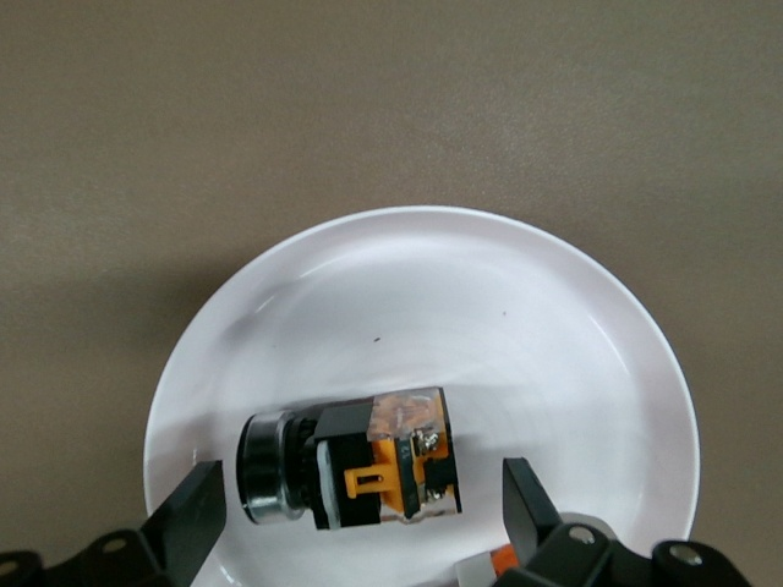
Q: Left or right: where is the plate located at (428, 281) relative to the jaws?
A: right
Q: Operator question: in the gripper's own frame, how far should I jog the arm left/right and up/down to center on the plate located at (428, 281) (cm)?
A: 2.3 right, 6.4 up
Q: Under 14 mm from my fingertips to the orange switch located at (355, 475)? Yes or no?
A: No
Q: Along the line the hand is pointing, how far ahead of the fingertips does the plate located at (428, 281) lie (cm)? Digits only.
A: 0.7
